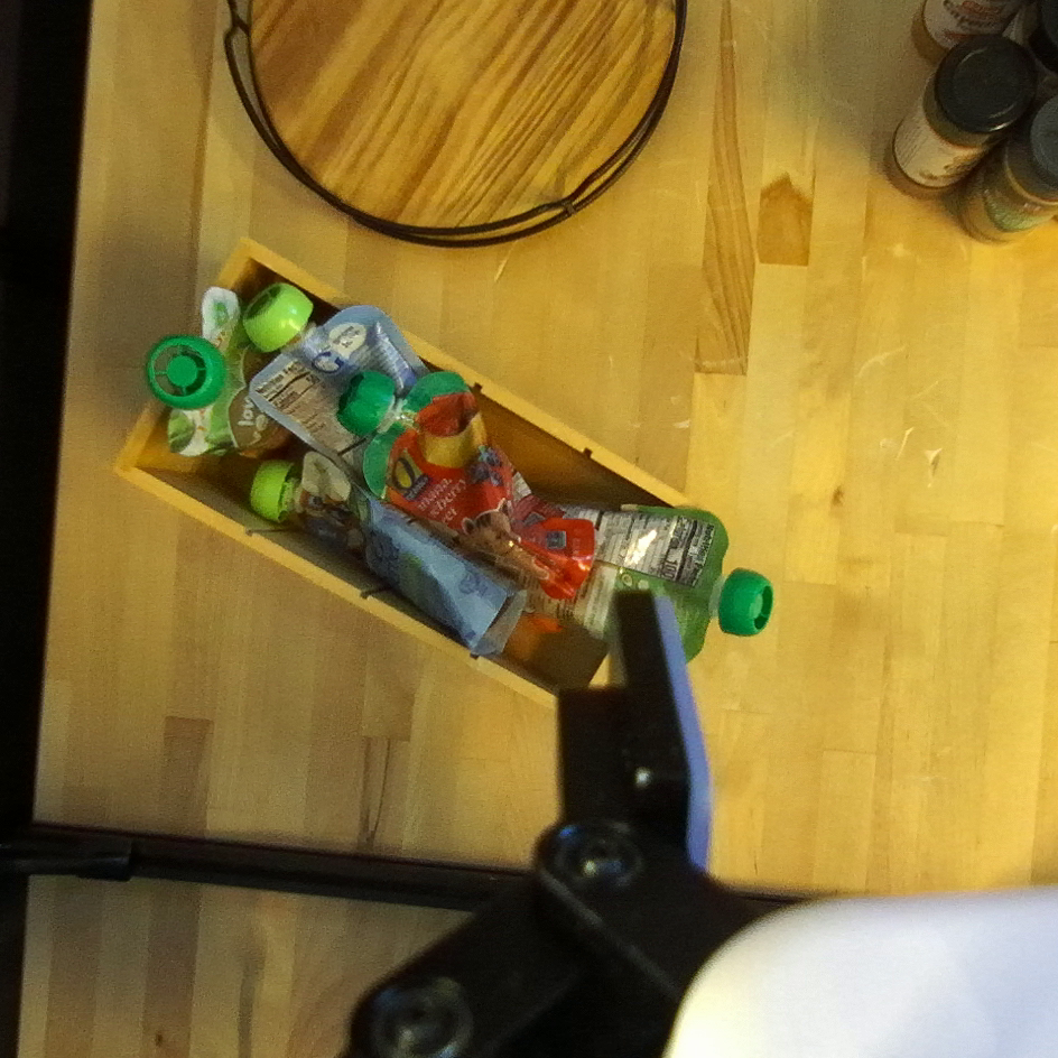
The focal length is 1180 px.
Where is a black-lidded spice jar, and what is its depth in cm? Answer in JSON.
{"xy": [975, 96], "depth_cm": 52.2}
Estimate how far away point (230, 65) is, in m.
0.662
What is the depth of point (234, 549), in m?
0.667
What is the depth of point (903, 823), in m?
0.636
